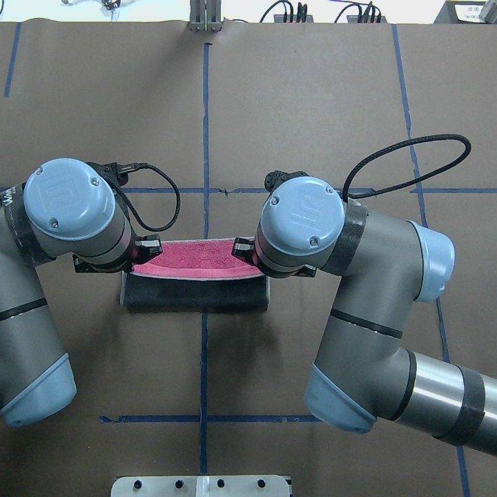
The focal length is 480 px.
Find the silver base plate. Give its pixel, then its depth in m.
(125, 486), 0.709 m
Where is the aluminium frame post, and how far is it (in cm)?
(205, 15), 98.9 cm
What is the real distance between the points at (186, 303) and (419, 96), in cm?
63.1
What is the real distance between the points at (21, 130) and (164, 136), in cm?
27.8
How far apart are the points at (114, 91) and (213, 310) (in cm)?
49.5
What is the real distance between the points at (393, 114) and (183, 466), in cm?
76.1
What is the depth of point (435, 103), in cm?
97.3
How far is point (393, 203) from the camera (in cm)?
89.3
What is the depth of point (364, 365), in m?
0.471
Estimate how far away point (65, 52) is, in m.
1.012
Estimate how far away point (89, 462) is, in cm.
73.4
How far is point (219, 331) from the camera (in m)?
0.800
